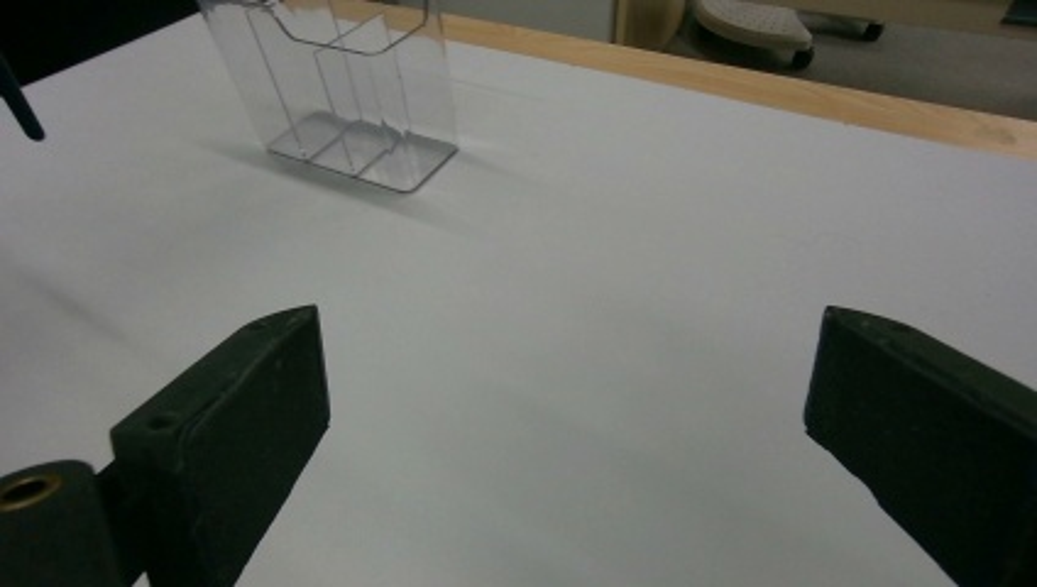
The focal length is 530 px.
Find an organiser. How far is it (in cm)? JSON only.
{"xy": [336, 62], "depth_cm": 26.9}
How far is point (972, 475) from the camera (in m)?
0.066
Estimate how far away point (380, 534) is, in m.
0.187
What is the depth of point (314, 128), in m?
0.316
